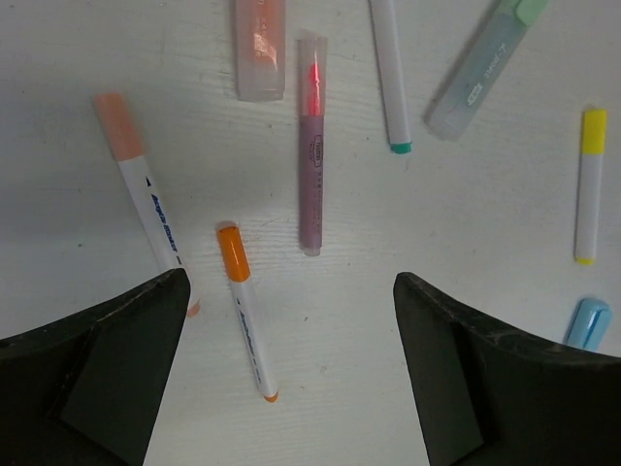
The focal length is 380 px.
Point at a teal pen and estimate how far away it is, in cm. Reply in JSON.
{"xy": [391, 78], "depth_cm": 21.2}
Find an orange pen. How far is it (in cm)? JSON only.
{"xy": [247, 309], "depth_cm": 22.8}
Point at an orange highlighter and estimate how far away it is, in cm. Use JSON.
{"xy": [260, 49], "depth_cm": 18.3}
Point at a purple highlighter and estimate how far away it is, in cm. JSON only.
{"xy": [311, 155], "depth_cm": 21.1}
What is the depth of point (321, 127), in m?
0.21
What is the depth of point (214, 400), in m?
0.25
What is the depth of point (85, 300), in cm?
20.5
